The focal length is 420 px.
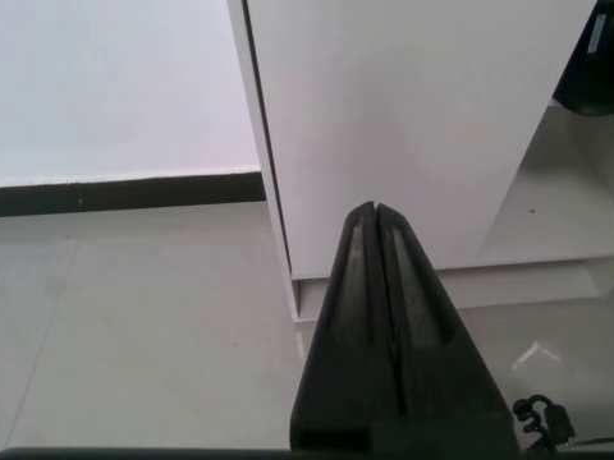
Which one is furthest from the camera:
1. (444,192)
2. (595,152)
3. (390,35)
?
(595,152)

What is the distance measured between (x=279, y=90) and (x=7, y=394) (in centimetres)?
42.6

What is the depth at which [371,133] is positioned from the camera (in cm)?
25.9

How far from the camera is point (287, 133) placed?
25.6cm

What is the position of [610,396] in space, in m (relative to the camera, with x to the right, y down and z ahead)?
(0.310, 0.171, 0.396)

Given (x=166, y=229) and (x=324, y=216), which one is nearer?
(x=324, y=216)

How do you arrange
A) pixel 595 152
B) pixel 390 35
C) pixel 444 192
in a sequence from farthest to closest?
pixel 595 152
pixel 444 192
pixel 390 35

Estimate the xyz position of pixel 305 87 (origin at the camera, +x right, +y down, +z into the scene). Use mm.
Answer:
(-1, -80, 233)

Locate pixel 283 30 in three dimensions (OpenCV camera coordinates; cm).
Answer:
(-1.2, -10.0, 20.8)

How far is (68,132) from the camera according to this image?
0.477m

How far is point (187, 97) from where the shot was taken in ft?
1.473

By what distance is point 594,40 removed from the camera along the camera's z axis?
27.3 centimetres

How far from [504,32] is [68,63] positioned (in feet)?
1.310

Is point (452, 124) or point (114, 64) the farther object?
point (114, 64)

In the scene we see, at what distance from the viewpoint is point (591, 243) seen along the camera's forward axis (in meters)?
0.377

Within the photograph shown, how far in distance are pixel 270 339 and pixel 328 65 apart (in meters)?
0.312

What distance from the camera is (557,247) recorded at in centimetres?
38.1

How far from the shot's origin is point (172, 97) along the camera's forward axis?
449 millimetres

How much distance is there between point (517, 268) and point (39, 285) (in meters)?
0.562

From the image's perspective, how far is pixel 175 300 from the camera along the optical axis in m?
0.486

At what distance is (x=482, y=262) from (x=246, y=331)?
258 mm

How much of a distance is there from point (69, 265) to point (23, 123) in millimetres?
167
